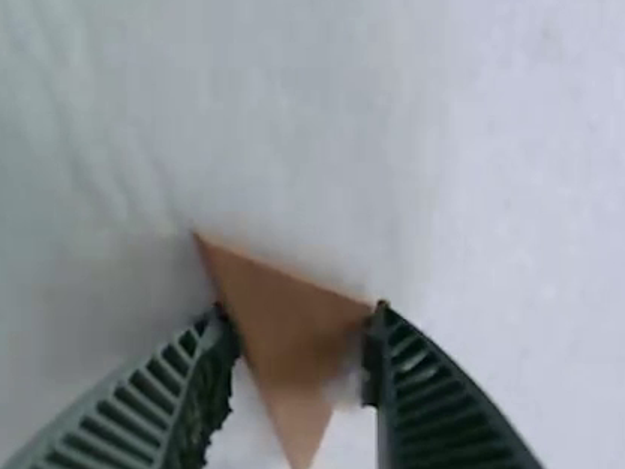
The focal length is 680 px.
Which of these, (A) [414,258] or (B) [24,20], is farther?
(A) [414,258]

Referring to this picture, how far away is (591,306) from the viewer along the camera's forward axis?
0.492ft

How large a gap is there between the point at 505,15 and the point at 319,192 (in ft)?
0.157

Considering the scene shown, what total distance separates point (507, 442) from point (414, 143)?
5.9 centimetres

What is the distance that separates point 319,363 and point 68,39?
0.075 meters

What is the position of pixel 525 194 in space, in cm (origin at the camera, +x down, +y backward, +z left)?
(-0.8, -14.0, -4.2)

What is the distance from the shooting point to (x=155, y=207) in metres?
0.126

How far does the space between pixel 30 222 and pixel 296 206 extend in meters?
0.050

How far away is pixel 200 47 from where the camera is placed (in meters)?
0.119

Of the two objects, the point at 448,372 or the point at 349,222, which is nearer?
the point at 448,372

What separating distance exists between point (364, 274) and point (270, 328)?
0.023 m

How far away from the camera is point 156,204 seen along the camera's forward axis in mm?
126

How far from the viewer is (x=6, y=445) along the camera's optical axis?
0.133 meters

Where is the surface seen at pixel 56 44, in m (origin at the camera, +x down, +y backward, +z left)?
(-0.033, -0.114, 0.044)

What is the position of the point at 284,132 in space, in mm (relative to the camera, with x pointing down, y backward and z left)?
(-19, -127, 5)

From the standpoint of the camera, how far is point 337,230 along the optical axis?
5.28 inches

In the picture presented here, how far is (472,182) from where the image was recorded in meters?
0.137

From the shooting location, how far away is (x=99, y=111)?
119 millimetres

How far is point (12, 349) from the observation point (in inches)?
5.02

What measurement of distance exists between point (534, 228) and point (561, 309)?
19 millimetres

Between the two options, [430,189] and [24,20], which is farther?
[430,189]
